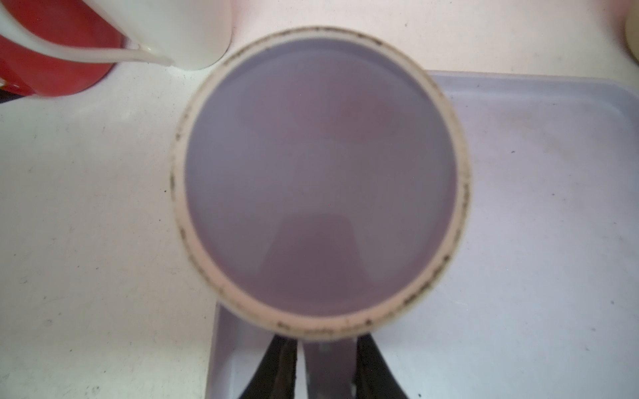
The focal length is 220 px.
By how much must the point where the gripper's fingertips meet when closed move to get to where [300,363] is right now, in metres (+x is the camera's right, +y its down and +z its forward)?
(-0.010, 0.025, 0.014)

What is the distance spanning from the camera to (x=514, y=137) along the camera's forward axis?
5.93 inches

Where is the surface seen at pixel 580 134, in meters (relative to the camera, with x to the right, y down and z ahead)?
(0.176, -0.039, 0.151)

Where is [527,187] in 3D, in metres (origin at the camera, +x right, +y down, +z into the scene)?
(0.132, -0.005, 0.144)

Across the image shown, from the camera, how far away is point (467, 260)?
0.441 ft

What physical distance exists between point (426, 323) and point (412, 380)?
0.095ft

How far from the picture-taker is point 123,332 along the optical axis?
4.95 inches

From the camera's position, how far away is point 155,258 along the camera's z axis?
0.134 meters

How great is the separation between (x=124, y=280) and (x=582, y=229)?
279 millimetres

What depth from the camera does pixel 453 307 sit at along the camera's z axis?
12.9 centimetres

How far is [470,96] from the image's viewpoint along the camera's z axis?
0.512 feet

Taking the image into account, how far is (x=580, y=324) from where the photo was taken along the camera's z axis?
0.420 ft

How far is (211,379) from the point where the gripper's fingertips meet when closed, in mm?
75

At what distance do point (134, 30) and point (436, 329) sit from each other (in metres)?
0.227

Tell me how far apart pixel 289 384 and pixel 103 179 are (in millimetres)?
161

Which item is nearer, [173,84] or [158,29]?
[158,29]

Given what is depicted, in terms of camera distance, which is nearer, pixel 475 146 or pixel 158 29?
pixel 158 29

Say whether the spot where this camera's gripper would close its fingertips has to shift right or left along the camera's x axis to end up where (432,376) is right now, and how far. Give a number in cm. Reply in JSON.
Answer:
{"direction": "right", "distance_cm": 6.1}

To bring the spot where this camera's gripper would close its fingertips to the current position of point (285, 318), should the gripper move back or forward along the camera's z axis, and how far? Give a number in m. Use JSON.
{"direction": "back", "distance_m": 0.048}

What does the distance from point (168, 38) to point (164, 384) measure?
181 mm

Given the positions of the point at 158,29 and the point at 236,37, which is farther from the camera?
the point at 236,37

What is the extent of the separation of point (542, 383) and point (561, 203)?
0.099 meters

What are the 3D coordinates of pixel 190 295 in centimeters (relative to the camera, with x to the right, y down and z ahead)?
(-7.7, 5.4, 13.0)

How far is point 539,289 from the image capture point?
131mm

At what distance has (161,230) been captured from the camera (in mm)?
137
